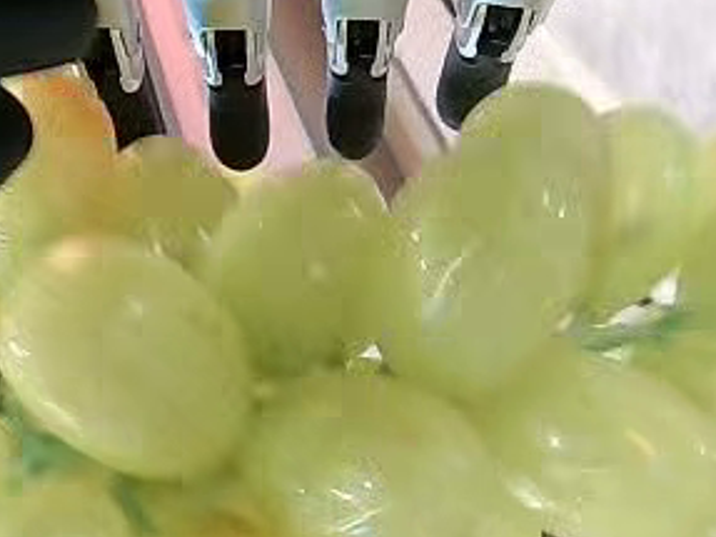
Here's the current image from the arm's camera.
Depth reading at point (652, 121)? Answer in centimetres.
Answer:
10.2 centimetres.
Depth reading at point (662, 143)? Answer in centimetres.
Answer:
9.9 centimetres.
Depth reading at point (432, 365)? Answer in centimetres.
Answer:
9.5 centimetres.
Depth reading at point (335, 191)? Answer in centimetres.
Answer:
9.4 centimetres.
